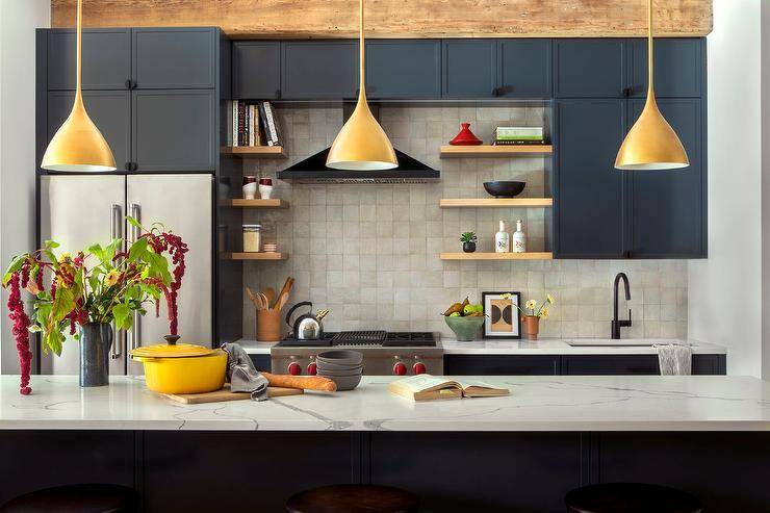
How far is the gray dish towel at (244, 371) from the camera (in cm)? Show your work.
Opposite edges: (239, 344), (250, 398)
Actual span ~ 19.1 cm
Apparent span = sqrt((250 - 239)**2 + (398 - 344)**2) = 55 px
Focal length ~ 760 px
Distance from the camera = focal length * actual span / apparent span = 760 * 19.1 / 55 = 263.9 cm
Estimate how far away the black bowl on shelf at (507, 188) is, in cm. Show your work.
Opposite edges: (483, 186), (525, 186)
Actual span ~ 26.9 cm
Apparent span = 525 - 483 = 42 px
Distance from the camera = focal length * actual span / apparent span = 760 * 26.9 / 42 = 486.8 cm
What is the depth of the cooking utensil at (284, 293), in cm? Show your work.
Opposite edges: (290, 276), (279, 309)
Actual span ~ 23.1 cm
Apparent span = sqrt((290 - 279)**2 + (309 - 276)**2) = 35 px
Distance from the camera = focal length * actual span / apparent span = 760 * 23.1 / 35 = 501.6 cm
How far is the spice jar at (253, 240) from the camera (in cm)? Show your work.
Opposite edges: (252, 224), (252, 252)
Actual span ~ 17.8 cm
Apparent span = 252 - 224 = 28 px
Distance from the camera = focal length * actual span / apparent span = 760 * 17.8 / 28 = 483.1 cm
